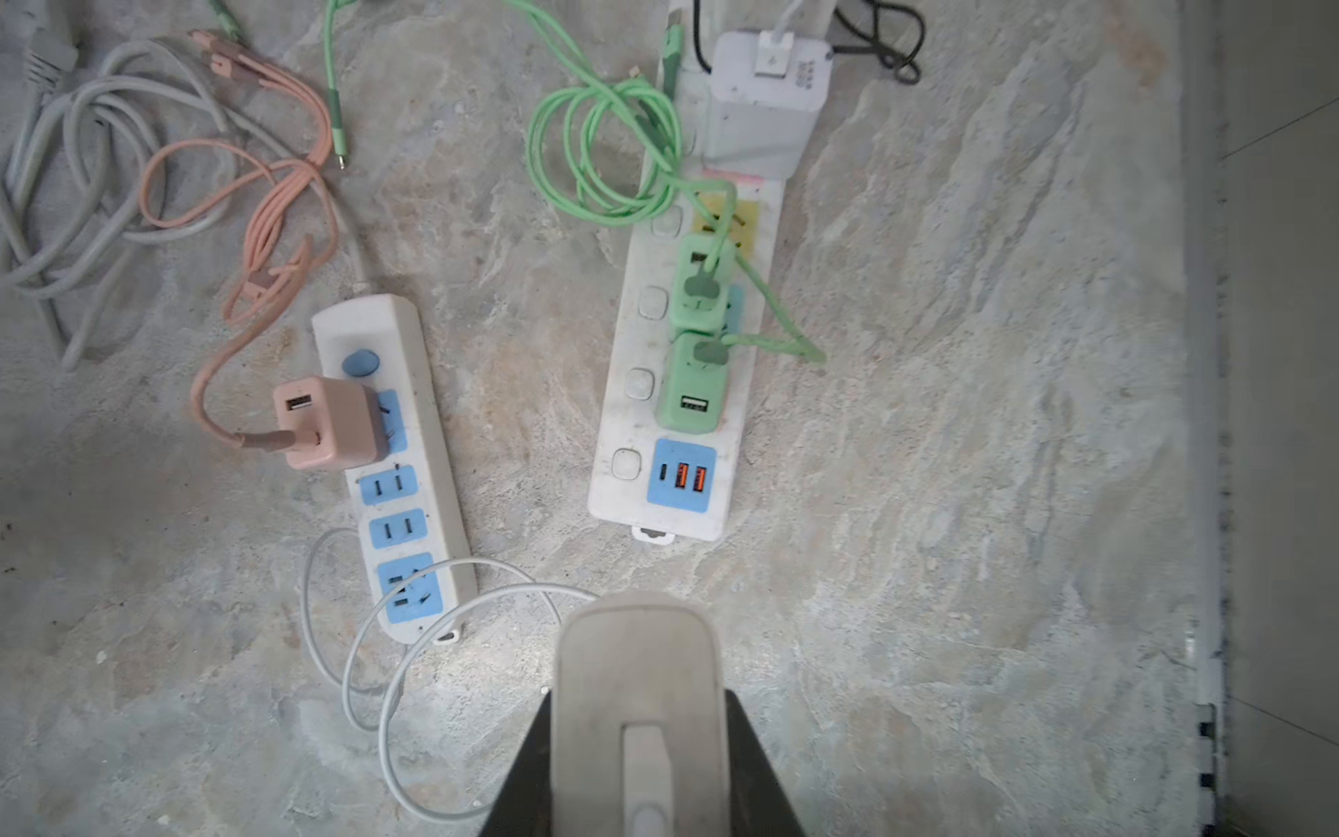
The width of the white adapter at pixel (764, 106) is 2 in.
The image puts the white power strip at pixel (369, 333) at a depth of 11 in.
